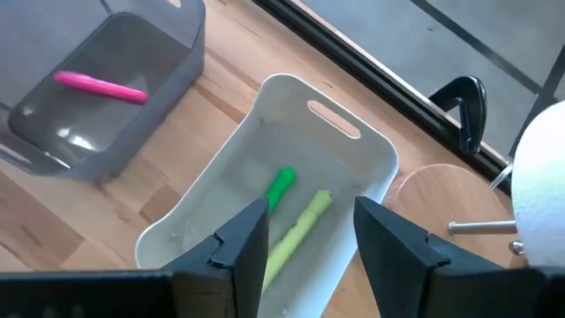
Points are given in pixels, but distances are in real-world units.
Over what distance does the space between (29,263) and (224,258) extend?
293 millimetres

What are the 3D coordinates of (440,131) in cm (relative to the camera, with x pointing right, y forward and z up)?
(18.4, 34.6, 3.4)

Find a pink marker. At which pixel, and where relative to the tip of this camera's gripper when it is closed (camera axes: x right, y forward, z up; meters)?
(98, 86), offset (-0.202, 0.177, 0.092)

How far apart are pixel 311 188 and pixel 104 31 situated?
28.6cm

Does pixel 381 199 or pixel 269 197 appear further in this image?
pixel 269 197

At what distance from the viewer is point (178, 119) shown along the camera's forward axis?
0.30 metres

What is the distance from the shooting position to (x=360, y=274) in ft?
0.97

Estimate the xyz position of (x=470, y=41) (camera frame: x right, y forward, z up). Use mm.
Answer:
(1014, 1575, 656)

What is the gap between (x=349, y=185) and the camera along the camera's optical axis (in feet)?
1.01

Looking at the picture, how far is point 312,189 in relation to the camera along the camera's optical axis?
12.03 inches

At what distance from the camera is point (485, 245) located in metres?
0.29

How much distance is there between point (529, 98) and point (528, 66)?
0.20 m

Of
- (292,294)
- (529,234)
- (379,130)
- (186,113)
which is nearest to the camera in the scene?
(529,234)

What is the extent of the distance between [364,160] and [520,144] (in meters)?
0.13

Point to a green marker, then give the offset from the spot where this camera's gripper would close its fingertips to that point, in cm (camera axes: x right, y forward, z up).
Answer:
(282, 187), offset (-1.7, 18.4, -1.0)

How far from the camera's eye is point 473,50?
1560mm

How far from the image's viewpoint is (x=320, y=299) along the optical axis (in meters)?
0.22

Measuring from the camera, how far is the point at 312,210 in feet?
0.94

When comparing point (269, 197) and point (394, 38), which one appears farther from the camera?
point (394, 38)
